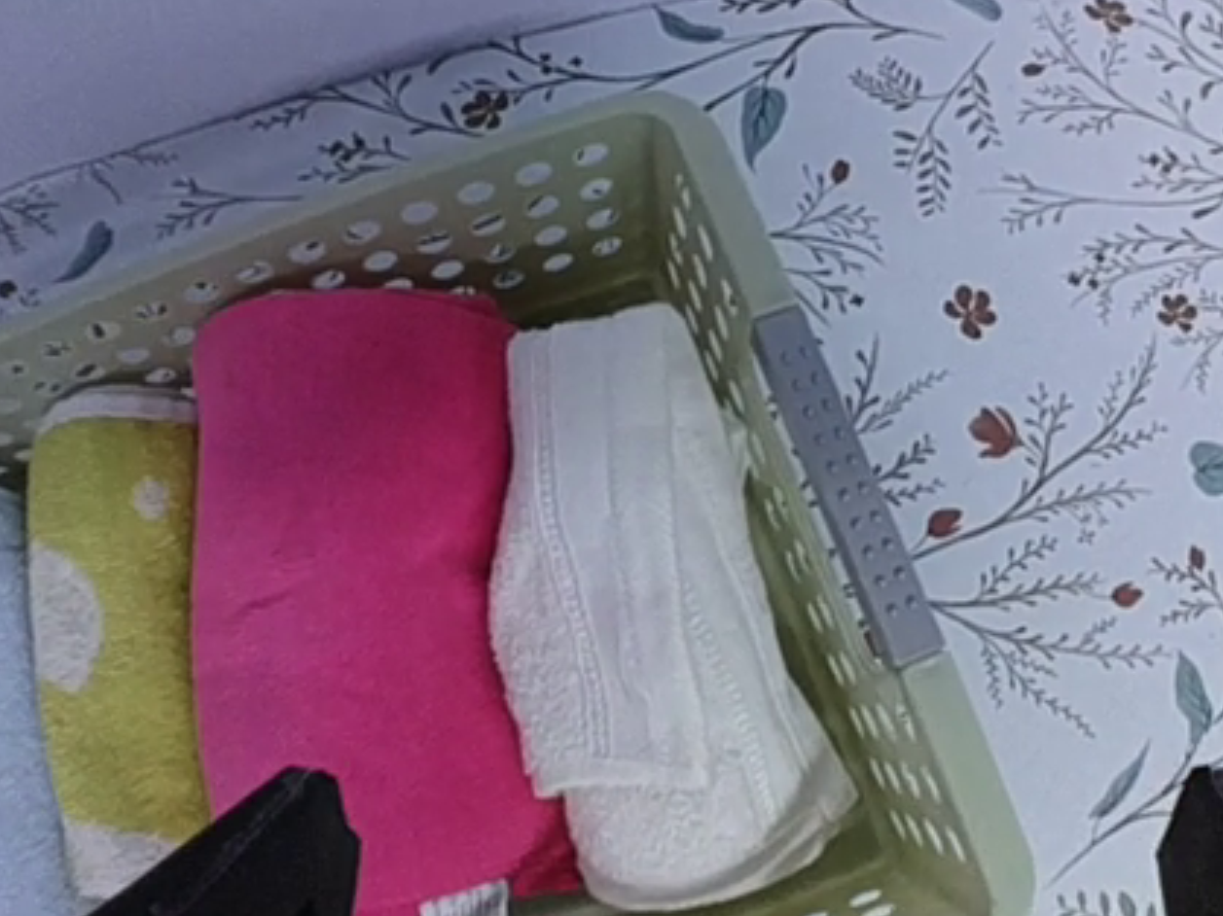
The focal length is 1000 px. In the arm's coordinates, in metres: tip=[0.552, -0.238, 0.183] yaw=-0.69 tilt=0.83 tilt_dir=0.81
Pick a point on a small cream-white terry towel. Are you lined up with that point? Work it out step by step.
Small cream-white terry towel: at (696, 771)
Where the gripper would land, going straight down: (718, 772)
Offset right in the image ≈ -0.004 m
Offset up in the image ≈ 0.000 m
Image right, in the arm's axes = (cos(yaw), sin(yaw)) = (cos(-0.69), sin(-0.69)) = (0.771, -0.637)
Image up, in the arm's axes = (-sin(yaw), cos(yaw)) = (0.637, 0.771)
Move = offset right * image right + offset up * image up = -0.004 * (0.771, -0.637) + 0.000 * (0.637, 0.771) = (-0.003, 0.003) m
Target = tip + move = (0.552, -0.238) + (-0.003, 0.003) = (0.549, -0.235) m
Length of the move = sqrt((-0.003)^2 + 0.003^2) = 0.004 m
Lined up (within 0.02 m)? 0.004 < 0.02, so yes
